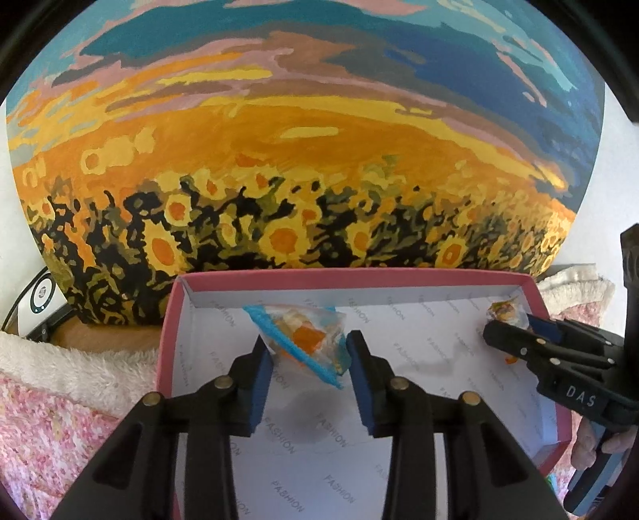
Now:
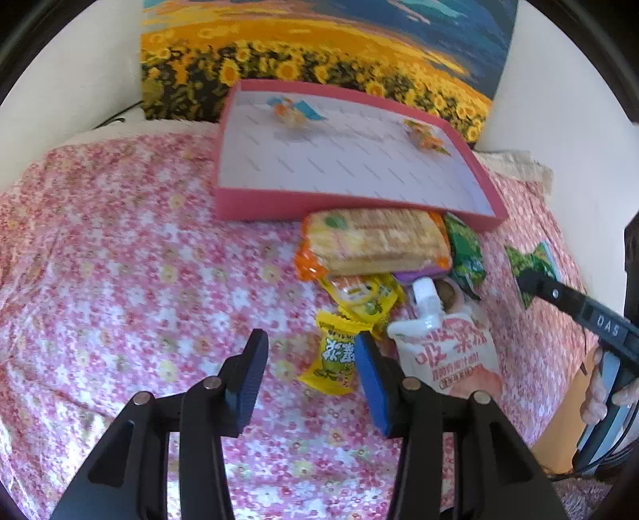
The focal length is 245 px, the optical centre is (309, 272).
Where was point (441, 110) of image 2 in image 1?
[526, 251]
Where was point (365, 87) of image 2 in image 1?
[437, 251]
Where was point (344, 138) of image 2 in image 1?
hidden
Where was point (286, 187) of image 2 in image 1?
out of view
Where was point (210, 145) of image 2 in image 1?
hidden
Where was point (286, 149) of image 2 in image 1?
[290, 463]
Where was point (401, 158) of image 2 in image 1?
hidden
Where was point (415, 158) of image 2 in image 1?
[489, 384]
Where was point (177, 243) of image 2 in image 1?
out of view
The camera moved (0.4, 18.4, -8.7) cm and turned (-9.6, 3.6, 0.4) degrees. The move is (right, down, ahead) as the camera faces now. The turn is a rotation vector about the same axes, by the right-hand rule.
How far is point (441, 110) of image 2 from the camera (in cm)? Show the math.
Match in image 1: (526, 251)
Lens distortion: too large to triangulate
Depth by eye ≈ 25.6 cm
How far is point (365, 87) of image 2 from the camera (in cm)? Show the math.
Match in image 1: (437, 251)
Lens distortion: too large to triangulate
Depth by eye ≈ 22.7 cm
